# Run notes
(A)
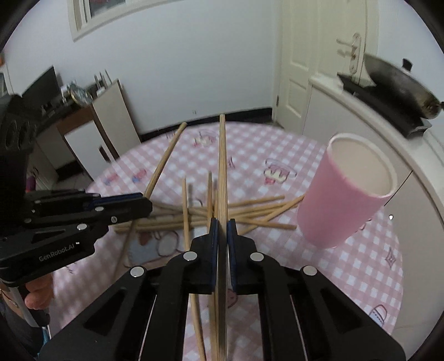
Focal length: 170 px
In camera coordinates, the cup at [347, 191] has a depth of 4 in.
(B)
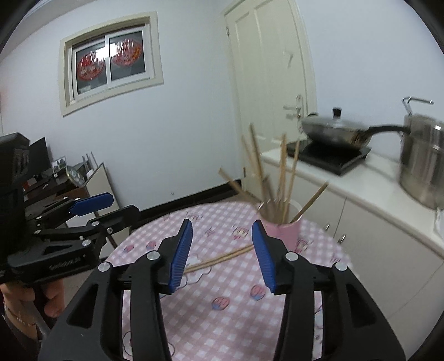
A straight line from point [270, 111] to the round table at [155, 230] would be 46 in long.
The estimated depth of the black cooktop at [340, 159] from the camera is 18 in.
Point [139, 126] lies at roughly 54 in from the camera.
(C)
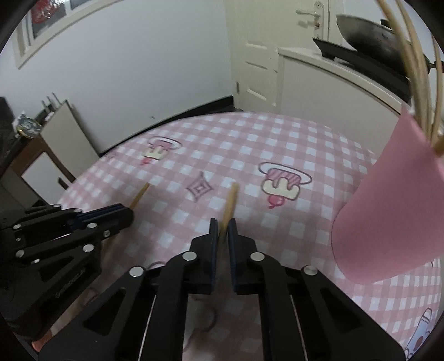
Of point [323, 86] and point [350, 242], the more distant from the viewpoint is point [323, 86].
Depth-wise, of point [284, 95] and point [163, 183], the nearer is point [163, 183].
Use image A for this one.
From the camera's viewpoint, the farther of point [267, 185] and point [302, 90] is point [302, 90].
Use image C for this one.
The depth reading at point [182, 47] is 39 in.
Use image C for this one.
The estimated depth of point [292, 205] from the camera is 5 in.
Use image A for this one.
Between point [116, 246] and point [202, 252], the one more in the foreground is point [202, 252].
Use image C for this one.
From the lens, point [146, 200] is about 6 in away.
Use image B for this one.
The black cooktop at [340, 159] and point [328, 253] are 13 in apart.
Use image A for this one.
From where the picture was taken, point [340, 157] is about 6 in away.
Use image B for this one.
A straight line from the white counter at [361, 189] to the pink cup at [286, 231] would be 12 in long.
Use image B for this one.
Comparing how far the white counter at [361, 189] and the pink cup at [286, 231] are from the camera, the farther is the white counter.
